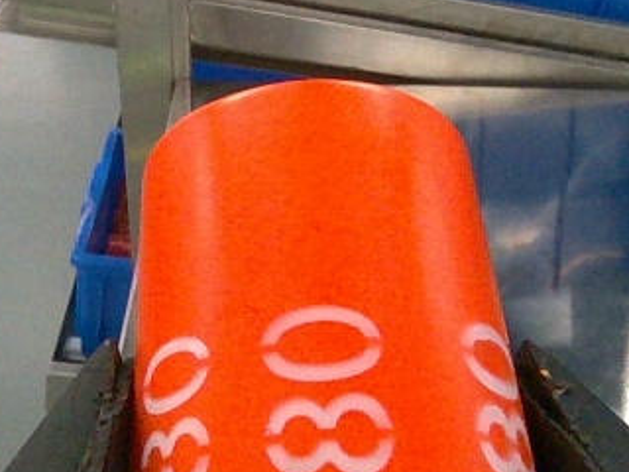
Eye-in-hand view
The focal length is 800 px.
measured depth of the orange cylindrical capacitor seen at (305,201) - 86 mm.
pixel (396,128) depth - 93 mm.
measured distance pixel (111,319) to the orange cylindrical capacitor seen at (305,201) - 962 mm.
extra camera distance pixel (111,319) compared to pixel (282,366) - 928 mm.
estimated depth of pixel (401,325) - 80 mm.
